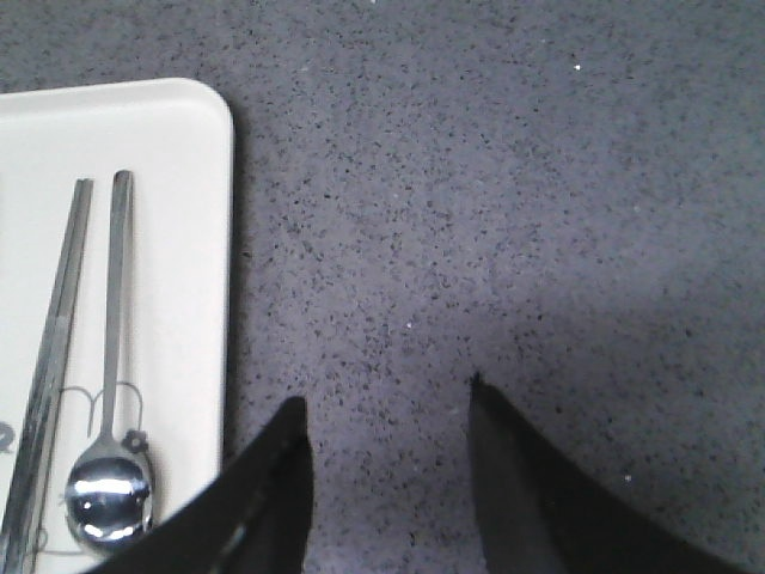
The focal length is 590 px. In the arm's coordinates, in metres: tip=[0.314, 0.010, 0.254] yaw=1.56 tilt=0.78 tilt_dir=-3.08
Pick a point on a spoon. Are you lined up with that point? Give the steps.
Spoon: at (110, 477)
Spot straight below the gripper: (419, 487)
Error right in the picture ≈ -0.126 m
Error up in the picture ≈ 0.006 m
Picture right, in the arm's axes = (cos(yaw), sin(yaw)) = (cos(1.56), sin(1.56)) = (0.011, 1.000)
Picture up, in the arm's axes = (-sin(yaw), cos(yaw)) = (-1.000, 0.011)
Move = error right × picture right + error up × picture up = -0.126 × (0.011, 1.000) + 0.006 × (-1.000, 0.011) = (-0.007, -0.126) m
Target = tip + move = (0.314, 0.010) + (-0.007, -0.126) = (0.307, -0.116) m
Length of the move = √((-0.007)² + (-0.126)²) = 0.126 m
Lined up (within 0.02 m)? 0.126 ≥ 0.02, so no
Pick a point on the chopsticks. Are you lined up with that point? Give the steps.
Chopsticks: at (54, 347)
Spot straight below the gripper: (419, 487)
Error right in the picture ≈ -0.166 m
Error up in the picture ≈ 0.064 m
Picture right, in the arm's axes = (cos(yaw), sin(yaw)) = (cos(1.56), sin(1.56)) = (0.011, 1.000)
Picture up, in the arm's axes = (-sin(yaw), cos(yaw)) = (-1.000, 0.011)
Move = error right × picture right + error up × picture up = -0.166 × (0.011, 1.000) + 0.064 × (-1.000, 0.011) = (-0.066, -0.165) m
Target = tip + move = (0.314, 0.010) + (-0.066, -0.165) = (0.248, -0.155) m
Length of the move = √((-0.066)² + (-0.165)²) = 0.178 m
Lined up (within 0.02 m)? 0.178 ≥ 0.02, so no
